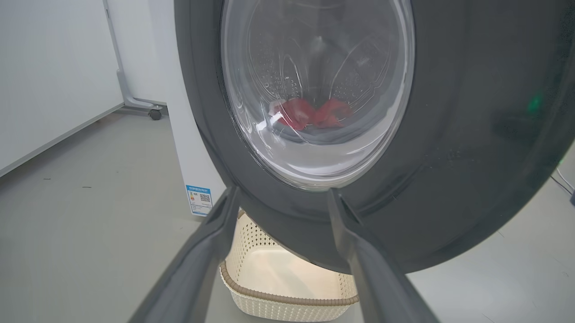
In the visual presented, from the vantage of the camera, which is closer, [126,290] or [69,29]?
[126,290]

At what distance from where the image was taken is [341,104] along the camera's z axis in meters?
0.447

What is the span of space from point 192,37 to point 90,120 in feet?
3.002

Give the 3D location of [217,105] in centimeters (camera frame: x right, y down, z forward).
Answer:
(-13.4, -12.8, 41.3)

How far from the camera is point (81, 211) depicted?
625mm

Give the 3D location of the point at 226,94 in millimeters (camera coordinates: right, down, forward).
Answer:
(-117, -147, 413)

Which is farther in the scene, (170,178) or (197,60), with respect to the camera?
(170,178)

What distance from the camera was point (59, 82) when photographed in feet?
2.473

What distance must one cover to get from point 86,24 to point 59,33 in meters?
0.133

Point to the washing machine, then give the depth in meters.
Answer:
[180, 112], 0.454 meters

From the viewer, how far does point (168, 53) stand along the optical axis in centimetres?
38.8

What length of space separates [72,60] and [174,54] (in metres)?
0.763

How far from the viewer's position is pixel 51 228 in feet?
1.849

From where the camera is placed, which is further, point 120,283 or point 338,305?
point 120,283

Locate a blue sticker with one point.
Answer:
(198, 199)

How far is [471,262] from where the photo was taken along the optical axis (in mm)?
637

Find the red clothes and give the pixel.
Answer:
(309, 112)

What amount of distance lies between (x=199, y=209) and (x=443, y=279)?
0.696 meters

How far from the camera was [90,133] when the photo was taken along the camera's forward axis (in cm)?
98.0

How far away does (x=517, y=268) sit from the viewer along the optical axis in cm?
63.0
